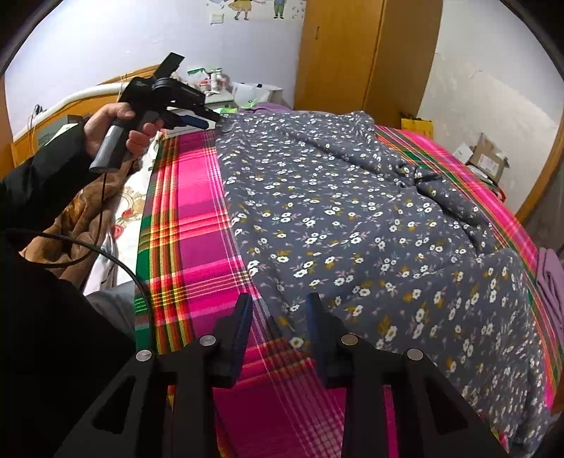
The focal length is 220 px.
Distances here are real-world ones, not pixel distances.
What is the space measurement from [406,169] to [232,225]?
0.213m

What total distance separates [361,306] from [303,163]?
7.59 inches

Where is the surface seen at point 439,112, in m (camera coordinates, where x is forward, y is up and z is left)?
(0.974, 0.885, -1.061)

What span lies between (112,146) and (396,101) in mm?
1451

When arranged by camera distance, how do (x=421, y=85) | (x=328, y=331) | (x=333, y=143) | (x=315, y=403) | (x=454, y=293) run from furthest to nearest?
(x=421, y=85) → (x=333, y=143) → (x=454, y=293) → (x=315, y=403) → (x=328, y=331)

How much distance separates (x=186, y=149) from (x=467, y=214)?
0.399 metres

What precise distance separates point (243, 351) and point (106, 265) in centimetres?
59.6

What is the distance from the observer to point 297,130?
1.057 feet

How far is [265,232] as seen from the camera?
0.606 feet

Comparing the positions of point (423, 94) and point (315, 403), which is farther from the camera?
point (423, 94)

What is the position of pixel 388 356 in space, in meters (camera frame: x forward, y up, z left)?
(0.064, -0.039, -0.038)

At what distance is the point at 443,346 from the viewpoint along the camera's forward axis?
4.56 inches

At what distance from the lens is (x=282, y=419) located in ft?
0.334

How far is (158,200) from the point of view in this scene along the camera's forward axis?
0.223 meters

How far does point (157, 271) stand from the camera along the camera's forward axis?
6.53 inches

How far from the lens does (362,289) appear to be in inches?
5.95

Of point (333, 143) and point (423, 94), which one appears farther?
point (423, 94)

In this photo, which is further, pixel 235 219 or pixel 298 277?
pixel 235 219

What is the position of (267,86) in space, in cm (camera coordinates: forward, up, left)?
(136.3, 121.0, 9.8)

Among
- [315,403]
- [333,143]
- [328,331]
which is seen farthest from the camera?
[333,143]

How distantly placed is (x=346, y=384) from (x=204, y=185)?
24.2 centimetres

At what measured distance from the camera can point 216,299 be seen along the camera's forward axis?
15.6 cm

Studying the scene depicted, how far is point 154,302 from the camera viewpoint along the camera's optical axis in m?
0.148
